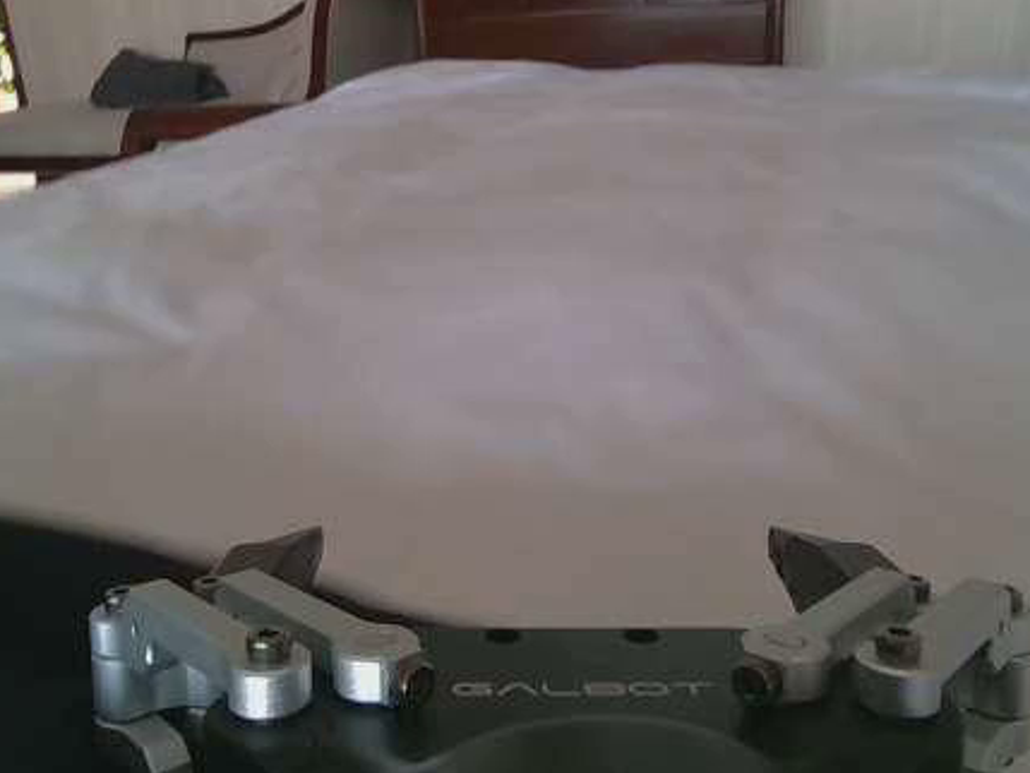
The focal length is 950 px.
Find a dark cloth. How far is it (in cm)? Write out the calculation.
Location: (138, 82)
Edge pixels: (99, 78), (217, 78)
Size in pixels = 217 - 99 = 118 px
Real size ≈ 42.7 cm
Depth = focal length * real size / size in pixels = 950 * 42.7 / 118 = 343.8 cm
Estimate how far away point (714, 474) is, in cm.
30.9
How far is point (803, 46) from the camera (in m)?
3.118
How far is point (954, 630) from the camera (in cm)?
13.2
